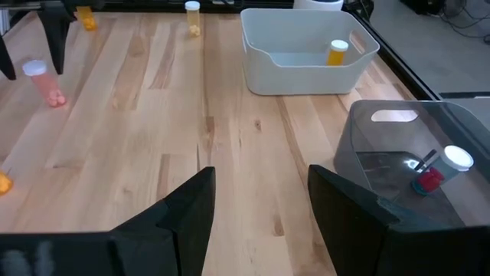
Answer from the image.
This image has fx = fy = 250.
Question: Should the operator aim the camera further right or left to frame the bottle near (34, 67) in the middle?
Answer: Left

Question: Scanning the image from left to right, is the round white cap near (339, 45) passed before the bottle near (34, 67)?
Answer: No

